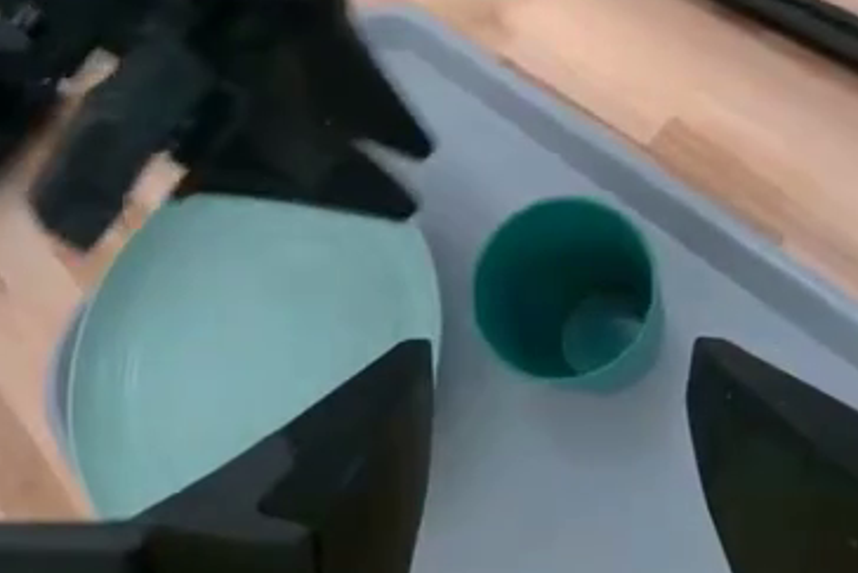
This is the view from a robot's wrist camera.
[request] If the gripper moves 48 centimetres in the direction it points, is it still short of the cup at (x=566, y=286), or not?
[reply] no
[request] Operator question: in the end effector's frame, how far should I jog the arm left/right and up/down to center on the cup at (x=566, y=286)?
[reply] right 2.8 centimetres / down 10.3 centimetres
